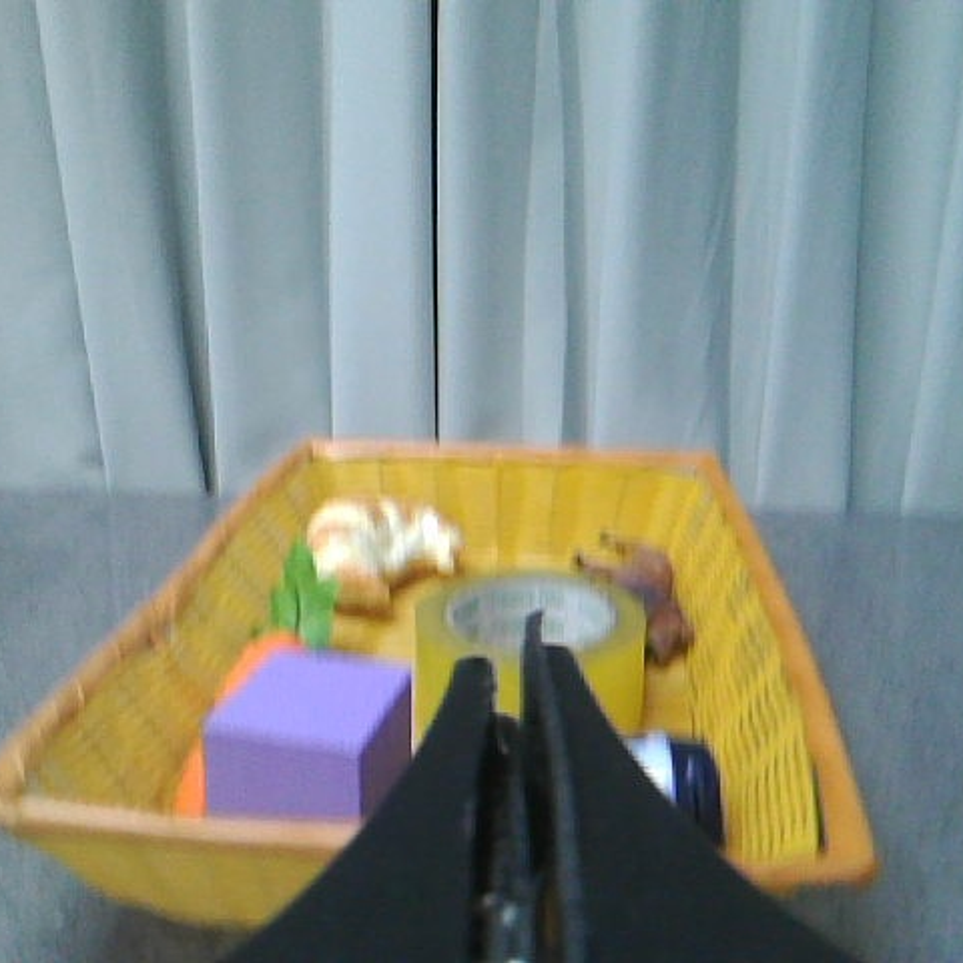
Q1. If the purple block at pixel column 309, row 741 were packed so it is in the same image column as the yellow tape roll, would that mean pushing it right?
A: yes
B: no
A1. A

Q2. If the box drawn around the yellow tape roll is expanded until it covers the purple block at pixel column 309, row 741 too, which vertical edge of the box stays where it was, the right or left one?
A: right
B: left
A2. A

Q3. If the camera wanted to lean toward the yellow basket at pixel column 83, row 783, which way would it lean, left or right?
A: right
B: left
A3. B

